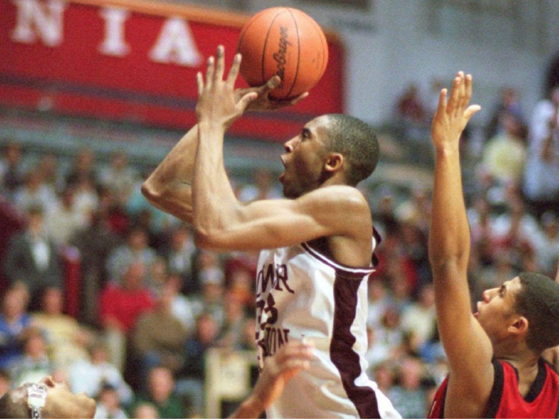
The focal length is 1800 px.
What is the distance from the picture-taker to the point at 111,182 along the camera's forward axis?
21.4 m

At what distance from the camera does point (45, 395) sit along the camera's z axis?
6.43 meters

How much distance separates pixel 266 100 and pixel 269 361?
162 cm

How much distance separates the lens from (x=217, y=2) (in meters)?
30.2

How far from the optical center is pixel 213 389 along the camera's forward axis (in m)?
15.7

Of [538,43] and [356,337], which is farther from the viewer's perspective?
[538,43]

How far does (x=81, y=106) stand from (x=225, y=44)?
2461mm

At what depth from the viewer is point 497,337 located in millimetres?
6457

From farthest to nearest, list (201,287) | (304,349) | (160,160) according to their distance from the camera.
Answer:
(160,160) > (201,287) > (304,349)

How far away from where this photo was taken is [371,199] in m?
26.2

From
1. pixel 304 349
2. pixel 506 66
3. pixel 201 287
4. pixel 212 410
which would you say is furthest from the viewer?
pixel 506 66

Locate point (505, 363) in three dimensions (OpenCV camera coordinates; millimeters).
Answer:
(790, 540, 6299)

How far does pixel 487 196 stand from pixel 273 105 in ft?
62.1

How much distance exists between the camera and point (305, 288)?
6.13 meters

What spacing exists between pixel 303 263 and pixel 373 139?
2.08ft

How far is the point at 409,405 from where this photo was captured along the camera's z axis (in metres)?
16.0

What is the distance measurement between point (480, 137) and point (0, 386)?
17.5 metres

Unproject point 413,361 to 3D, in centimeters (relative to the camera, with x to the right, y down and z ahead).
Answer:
(125, 141, 1670)

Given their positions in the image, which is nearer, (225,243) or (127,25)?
(225,243)

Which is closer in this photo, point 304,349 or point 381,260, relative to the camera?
point 304,349

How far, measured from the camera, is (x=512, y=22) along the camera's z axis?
35242 millimetres

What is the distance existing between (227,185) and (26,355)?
29.0 ft

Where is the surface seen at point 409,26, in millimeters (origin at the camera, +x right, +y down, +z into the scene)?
(2427, -3432, 33651)
